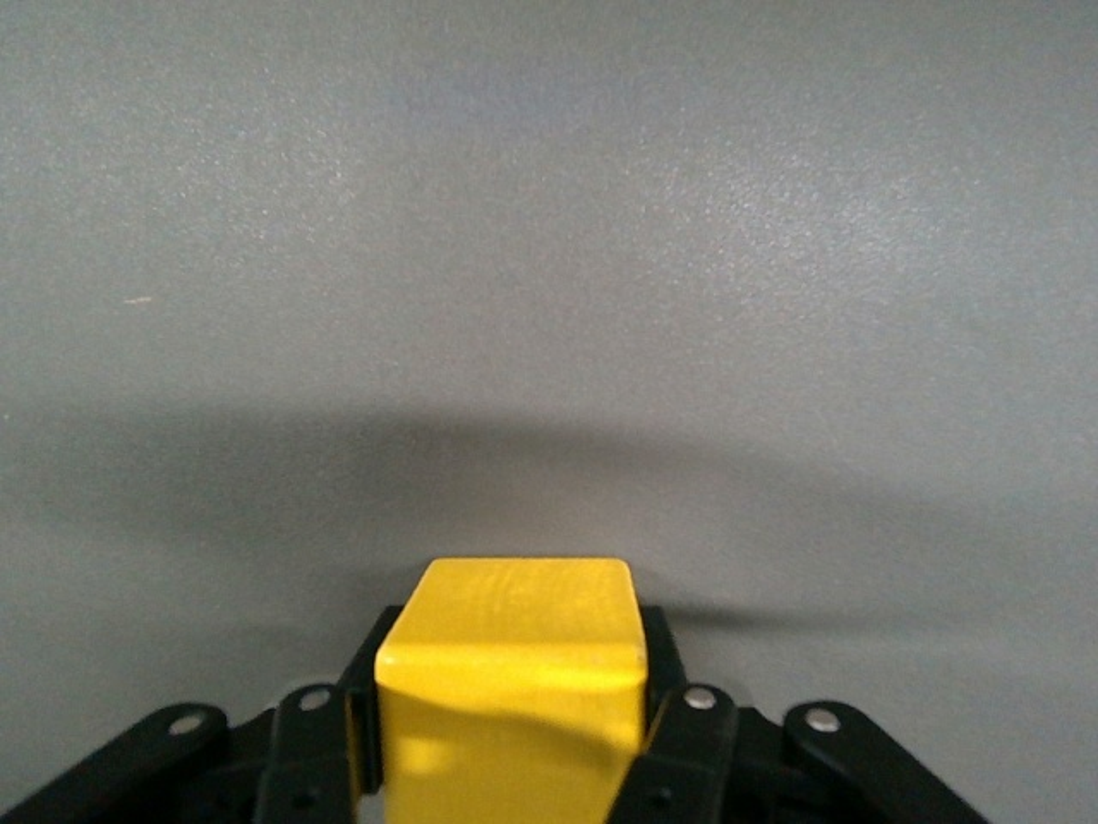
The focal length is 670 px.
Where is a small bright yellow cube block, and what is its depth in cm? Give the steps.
Pixel: (512, 661)
Edges: (380, 690), (642, 690)
Apparent size = 642 − 380 = 262 px
Actual size ≈ 4.8 cm
Distance = focal length × actual size / apparent size = 670 × 4.8 / 262 = 12.3 cm
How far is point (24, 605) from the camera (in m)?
0.17
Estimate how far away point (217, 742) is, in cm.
10.6
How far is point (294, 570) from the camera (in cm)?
16.9
